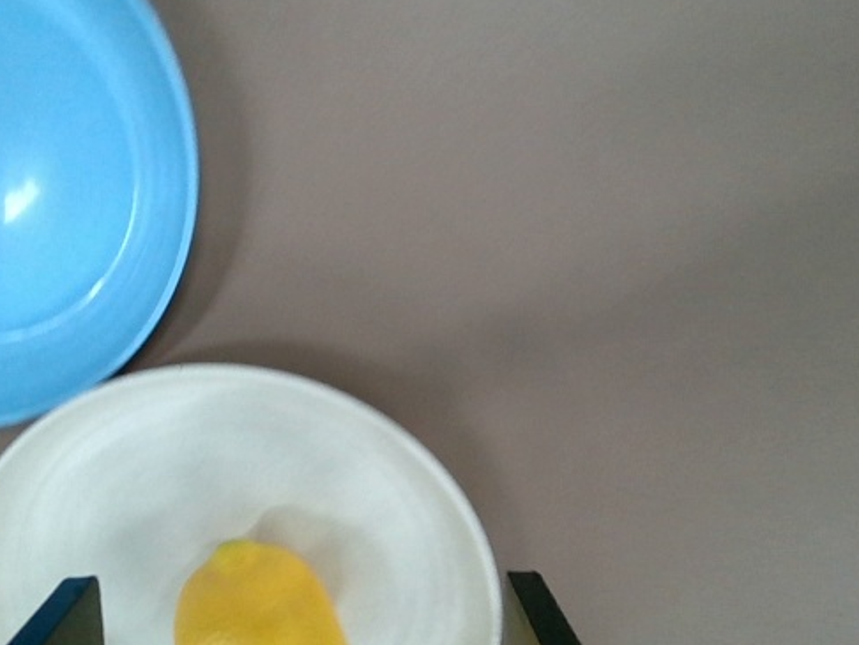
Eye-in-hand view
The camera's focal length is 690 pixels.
Operator: is the yellow fruit seen at (260,638) on the gripper's right side
Robot: No
Operator: tell me up or down in the wrist image to point at the yellow fruit seen at (260,638)
Robot: Down
Operator: Report the depth value at the yellow fruit seen at (260,638).
Robot: Roughly 24.4 centimetres
